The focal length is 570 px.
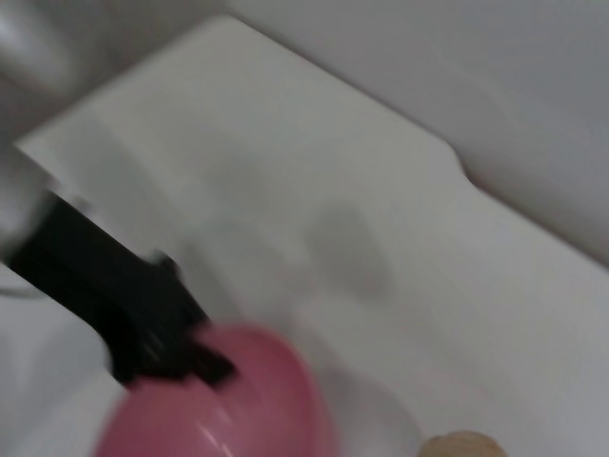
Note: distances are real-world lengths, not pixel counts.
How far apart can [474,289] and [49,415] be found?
34.6 centimetres

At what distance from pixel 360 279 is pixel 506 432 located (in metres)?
0.156

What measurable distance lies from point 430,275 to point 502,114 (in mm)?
136

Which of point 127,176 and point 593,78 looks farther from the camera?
point 127,176

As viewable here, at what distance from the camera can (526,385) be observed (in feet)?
1.308

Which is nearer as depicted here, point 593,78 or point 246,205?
point 593,78

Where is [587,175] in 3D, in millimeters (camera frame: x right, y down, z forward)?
(197, -39, 414)

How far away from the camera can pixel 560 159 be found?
0.424 meters

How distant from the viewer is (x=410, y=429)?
0.391 metres

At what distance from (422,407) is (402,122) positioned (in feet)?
0.927

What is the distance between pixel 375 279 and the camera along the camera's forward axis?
0.469 m

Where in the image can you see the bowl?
(228,399)

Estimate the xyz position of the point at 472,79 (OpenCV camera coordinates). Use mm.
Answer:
(125, -116, 448)

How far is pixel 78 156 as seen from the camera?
2.138ft

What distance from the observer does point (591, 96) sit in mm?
368

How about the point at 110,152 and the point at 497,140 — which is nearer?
the point at 497,140

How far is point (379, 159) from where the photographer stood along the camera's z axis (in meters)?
0.547

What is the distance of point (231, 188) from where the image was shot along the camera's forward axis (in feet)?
1.861
